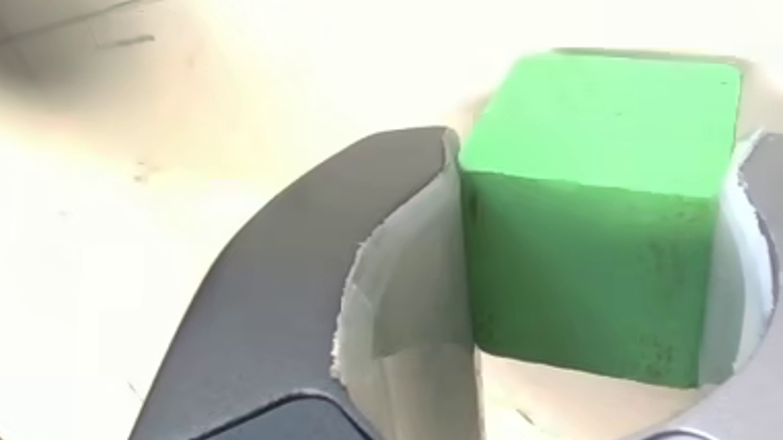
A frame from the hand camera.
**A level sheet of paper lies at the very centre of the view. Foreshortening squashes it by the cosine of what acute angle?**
44°

